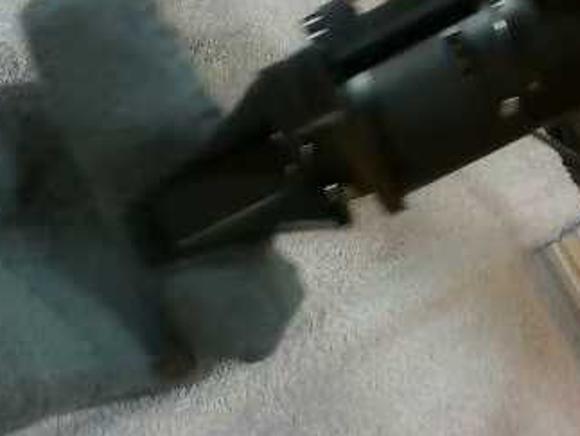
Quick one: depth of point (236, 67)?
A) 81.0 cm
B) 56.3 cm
B)
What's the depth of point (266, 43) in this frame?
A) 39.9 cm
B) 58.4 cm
B)
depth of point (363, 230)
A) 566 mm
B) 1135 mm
A)
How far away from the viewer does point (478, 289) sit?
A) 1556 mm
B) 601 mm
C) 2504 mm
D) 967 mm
B)
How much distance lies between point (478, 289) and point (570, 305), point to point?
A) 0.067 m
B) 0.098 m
A)
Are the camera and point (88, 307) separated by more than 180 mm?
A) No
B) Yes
B)
